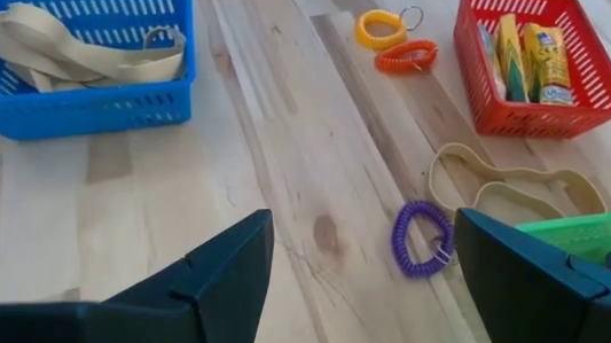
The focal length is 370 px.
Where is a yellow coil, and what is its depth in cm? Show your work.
Location: (376, 16)
Endpoints: (355, 30), (406, 30)
Span in the image = 406 − 355 = 51 px
Actual span ≈ 5.1 cm
Distance from the camera = focal length × actual span ÷ span in the image = 370 × 5.1 ÷ 51 = 37.0 cm
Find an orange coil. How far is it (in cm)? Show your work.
Location: (399, 60)
Endpoints: (376, 56), (436, 56)
Span in the image = 436 − 376 = 60 px
Actual span ≈ 5.8 cm
Distance from the camera = focal length × actual span ÷ span in the image = 370 × 5.8 ÷ 60 = 35.8 cm
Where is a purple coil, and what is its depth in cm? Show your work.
Location: (418, 271)
Endpoints: (422, 201), (422, 278)
Span in the image = 278 − 201 = 77 px
Actual span ≈ 5.5 cm
Distance from the camera = focal length × actual span ÷ span in the image = 370 × 5.5 ÷ 77 = 26.4 cm
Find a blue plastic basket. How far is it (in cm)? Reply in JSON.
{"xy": [108, 10], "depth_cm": 29.7}
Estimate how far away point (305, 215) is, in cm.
26.7
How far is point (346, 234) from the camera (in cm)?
26.2
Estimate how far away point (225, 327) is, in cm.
6.9
